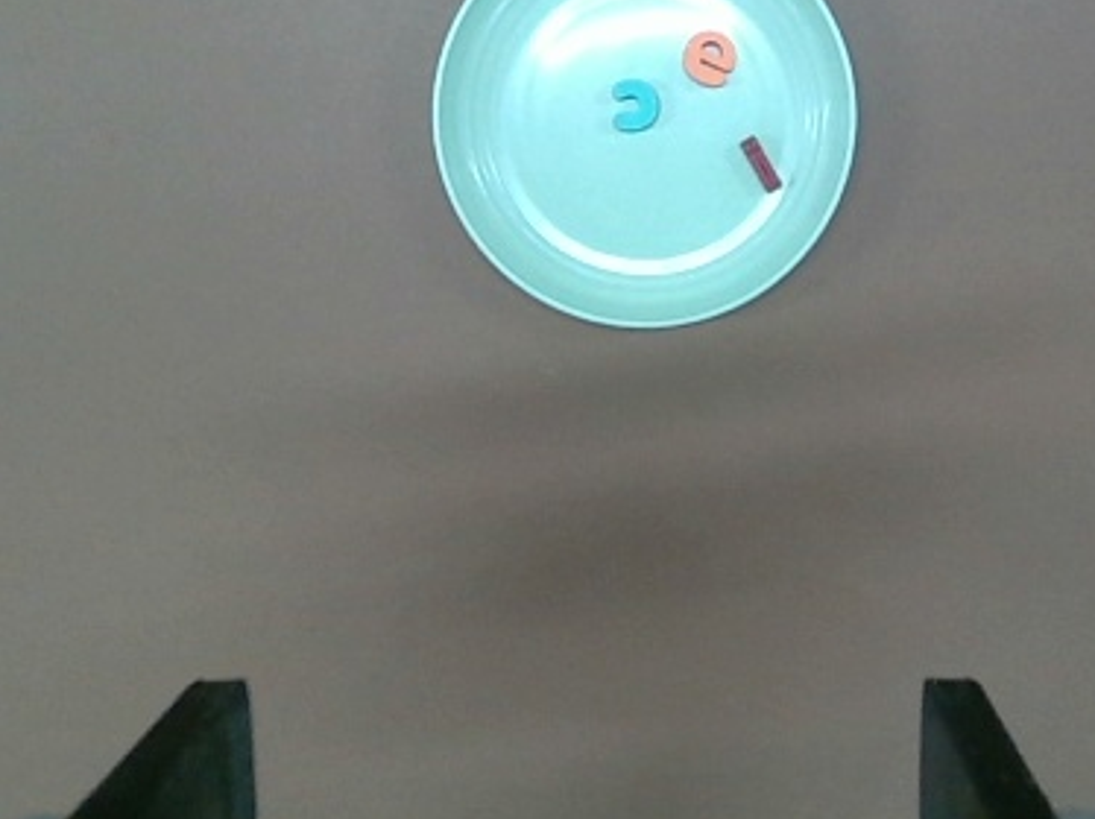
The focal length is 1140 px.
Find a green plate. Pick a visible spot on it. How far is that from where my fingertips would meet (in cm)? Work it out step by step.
Where the fingertips would meet: at (590, 704), depth ≈ 16.4 cm
Green plate: at (604, 176), depth ≈ 55.1 cm
Forward = object depth − fingertip depth = 55.1 − 16.4 = 38.7 cm
Right of the fingertips ≈ -1.7 cm
Down from the fingertips ≈ -11.0 cm
Straight-line distance = √(forward² + right² + down²) = √(38.7² + (-1.7)² + (-11.0)²) = 40.3 cm
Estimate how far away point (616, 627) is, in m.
0.591
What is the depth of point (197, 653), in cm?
59.2
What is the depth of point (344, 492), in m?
0.580
